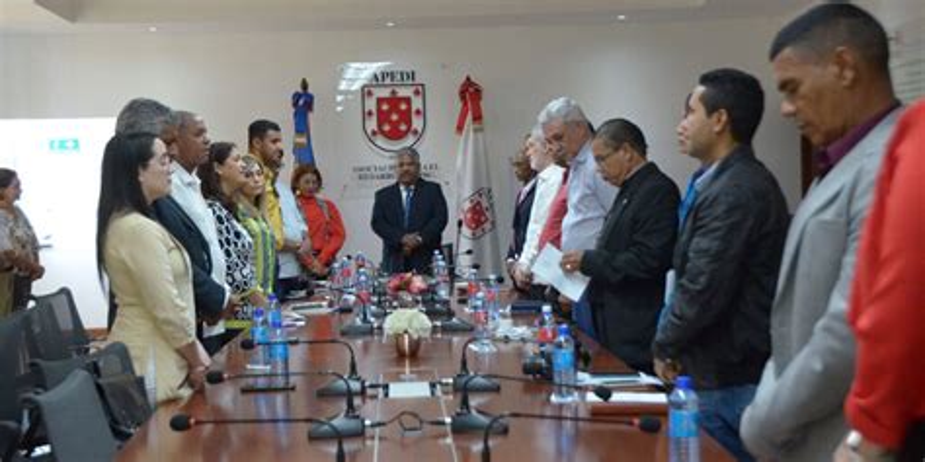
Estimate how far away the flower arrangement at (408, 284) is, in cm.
586.9
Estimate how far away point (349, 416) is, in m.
2.63
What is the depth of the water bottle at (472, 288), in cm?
543.9
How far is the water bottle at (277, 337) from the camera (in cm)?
353.5
